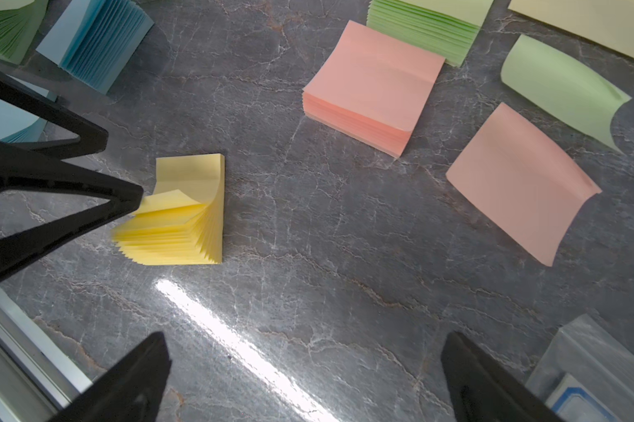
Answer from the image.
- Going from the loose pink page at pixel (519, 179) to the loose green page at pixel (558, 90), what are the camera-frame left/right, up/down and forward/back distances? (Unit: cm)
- right: 3.5 cm, up: 5.8 cm and forward: 0.9 cm
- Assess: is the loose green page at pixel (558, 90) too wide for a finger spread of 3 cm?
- yes
